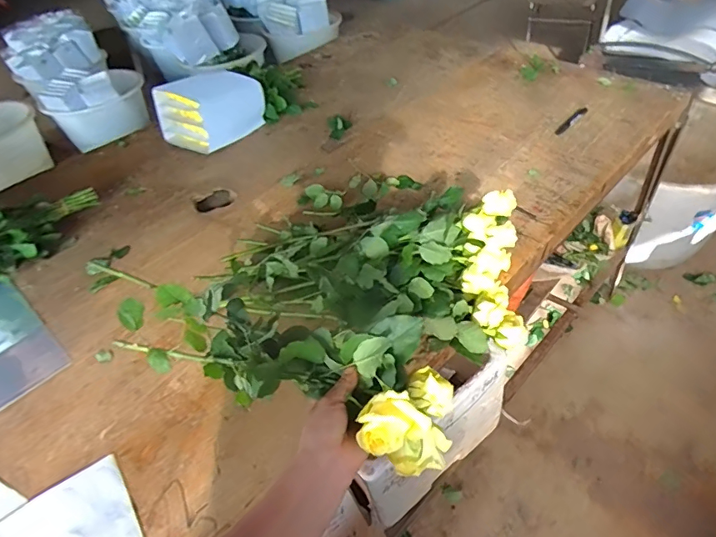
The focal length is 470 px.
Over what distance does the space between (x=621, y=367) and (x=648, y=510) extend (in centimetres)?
46.7

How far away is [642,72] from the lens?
1.267m

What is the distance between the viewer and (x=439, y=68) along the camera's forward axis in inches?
55.44

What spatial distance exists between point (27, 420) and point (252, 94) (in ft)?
3.001

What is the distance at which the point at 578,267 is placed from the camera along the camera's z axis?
4.879ft

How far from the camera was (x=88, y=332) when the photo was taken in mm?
882

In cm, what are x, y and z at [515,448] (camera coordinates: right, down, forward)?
(47.9, 54.4, 140.7)

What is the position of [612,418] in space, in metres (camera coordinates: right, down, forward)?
(0.795, 0.467, 1.430)

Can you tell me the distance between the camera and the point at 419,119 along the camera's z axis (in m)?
1.237

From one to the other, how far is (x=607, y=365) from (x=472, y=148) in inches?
37.56

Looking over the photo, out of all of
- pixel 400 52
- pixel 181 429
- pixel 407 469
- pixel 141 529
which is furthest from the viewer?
pixel 400 52

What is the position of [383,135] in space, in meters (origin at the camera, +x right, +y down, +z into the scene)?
(0.067, -0.342, 1.217)

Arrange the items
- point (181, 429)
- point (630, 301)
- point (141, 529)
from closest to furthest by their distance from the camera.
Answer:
1. point (141, 529)
2. point (181, 429)
3. point (630, 301)

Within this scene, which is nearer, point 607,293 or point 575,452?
point 575,452

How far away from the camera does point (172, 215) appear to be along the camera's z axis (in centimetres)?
112.2

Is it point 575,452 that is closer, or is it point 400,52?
point 575,452

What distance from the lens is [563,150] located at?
1.069 meters

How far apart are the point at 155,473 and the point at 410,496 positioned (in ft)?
1.997

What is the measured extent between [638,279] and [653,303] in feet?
0.346

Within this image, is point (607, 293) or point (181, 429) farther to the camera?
point (607, 293)

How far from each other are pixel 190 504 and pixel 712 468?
142.4cm

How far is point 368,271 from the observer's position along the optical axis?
2.409 ft

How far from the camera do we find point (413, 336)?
47.3 cm
